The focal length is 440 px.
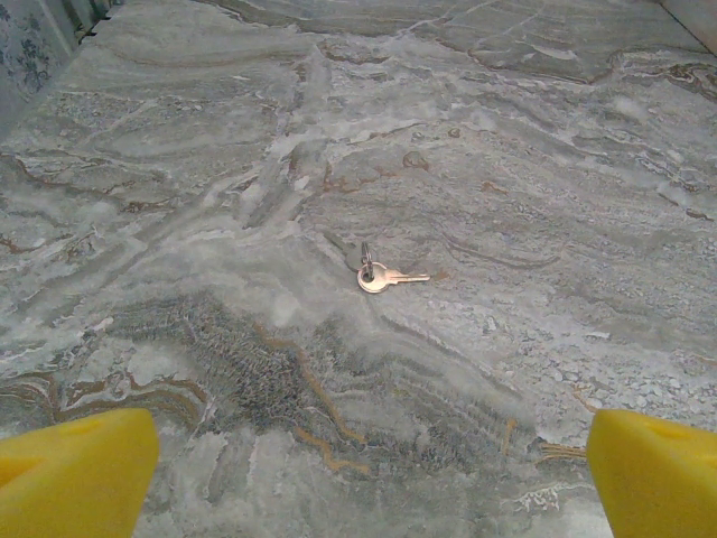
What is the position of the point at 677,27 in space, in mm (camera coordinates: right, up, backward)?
(232, 180, -323)

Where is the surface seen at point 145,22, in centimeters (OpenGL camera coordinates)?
(-17.0, 19.1, -33.6)

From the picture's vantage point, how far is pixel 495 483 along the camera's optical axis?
139 mm

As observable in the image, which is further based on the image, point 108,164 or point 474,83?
point 474,83

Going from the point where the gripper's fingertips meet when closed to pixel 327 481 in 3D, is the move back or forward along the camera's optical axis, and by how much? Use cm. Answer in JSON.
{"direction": "forward", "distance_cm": 4.7}

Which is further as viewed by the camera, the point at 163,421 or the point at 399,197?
the point at 399,197

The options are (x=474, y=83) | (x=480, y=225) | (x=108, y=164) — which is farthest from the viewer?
(x=474, y=83)

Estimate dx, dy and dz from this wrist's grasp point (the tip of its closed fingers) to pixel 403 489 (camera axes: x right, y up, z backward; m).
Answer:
(0.011, -0.035, -0.046)

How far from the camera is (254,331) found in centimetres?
17.3

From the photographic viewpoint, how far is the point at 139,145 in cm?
24.6

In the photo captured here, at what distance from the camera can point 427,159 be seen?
0.234m

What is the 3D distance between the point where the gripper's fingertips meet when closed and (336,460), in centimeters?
5.9

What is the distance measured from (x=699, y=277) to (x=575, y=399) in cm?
8.7

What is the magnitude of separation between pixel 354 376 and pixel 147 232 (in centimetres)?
12.2

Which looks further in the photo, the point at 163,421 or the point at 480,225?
the point at 480,225

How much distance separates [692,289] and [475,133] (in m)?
0.131

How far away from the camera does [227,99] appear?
27.2 centimetres

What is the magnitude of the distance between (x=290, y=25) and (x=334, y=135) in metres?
0.143

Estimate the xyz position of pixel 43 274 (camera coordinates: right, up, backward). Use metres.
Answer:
(-0.141, -0.002, -0.191)

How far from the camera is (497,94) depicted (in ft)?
0.889

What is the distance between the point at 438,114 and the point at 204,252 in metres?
0.156

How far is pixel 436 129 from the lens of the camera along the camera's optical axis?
9.85 inches

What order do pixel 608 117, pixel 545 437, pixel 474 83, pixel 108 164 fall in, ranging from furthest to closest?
pixel 474 83, pixel 608 117, pixel 108 164, pixel 545 437

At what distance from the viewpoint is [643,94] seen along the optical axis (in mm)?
270

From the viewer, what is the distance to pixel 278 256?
196mm

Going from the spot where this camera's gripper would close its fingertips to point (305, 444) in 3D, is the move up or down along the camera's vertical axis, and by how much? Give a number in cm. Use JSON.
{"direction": "down", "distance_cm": 2.4}

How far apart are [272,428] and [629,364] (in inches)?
5.21
